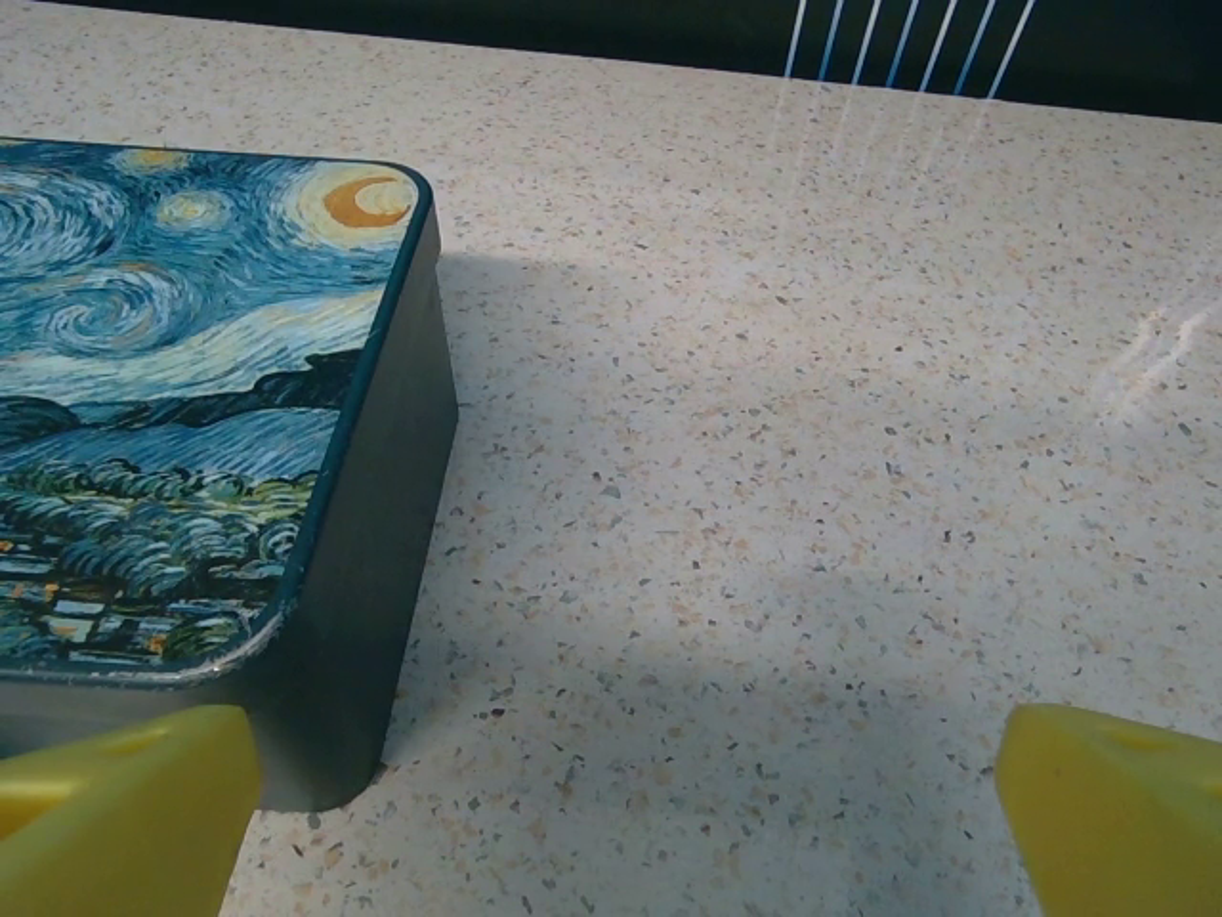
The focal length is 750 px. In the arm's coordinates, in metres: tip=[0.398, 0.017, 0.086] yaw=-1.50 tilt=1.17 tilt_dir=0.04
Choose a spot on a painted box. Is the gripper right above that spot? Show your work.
Painted box: pixel (231, 411)
Going straight down, the gripper lands at: (599, 880)
Gap right in the picture ≈ -0.065 m
Gap up in the picture ≈ 0.054 m
Picture right, in the arm's axes = (cos(yaw), sin(yaw)) = (cos(-1.50), sin(-1.50)) = (0.071, -0.997)
Picture up, in the arm's axes = (-sin(yaw), cos(yaw)) = (0.997, 0.071)
Move = gap right × picture right + gap up × picture up = -0.065 × (0.071, -0.997) + 0.054 × (0.997, 0.071) = (0.049, 0.069) m
New position = tip + move = (0.398, 0.017) + (0.049, 0.069) = (0.447, 0.086) m
Length of the move = √(0.049² + 0.069²) = 0.085 m
Lined up (within 0.02 m)? 0.085 ≥ 0.02, so no
